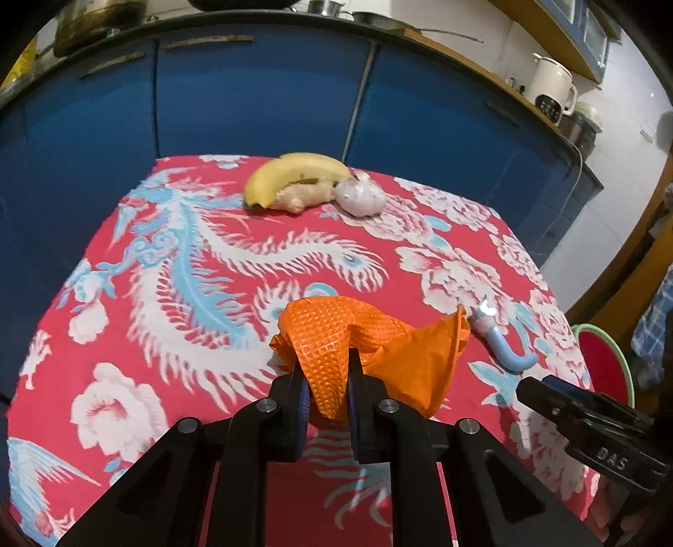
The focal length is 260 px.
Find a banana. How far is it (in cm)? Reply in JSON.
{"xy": [295, 172], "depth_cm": 26.4}
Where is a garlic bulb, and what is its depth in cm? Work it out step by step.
Position in the image: (360, 195)
Opposite edges: (343, 180), (377, 214)
Size in pixels = √((377 − 343)² + (214 − 180)²) = 48 px
Real size ≈ 4.9 cm
Distance = focal length × real size ÷ size in pixels = 260 × 4.9 ÷ 48 = 26.5 cm
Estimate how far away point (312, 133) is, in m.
0.43
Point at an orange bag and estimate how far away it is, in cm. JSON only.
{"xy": [369, 354], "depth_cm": 12.0}
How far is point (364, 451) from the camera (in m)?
0.06
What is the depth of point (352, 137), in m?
0.46
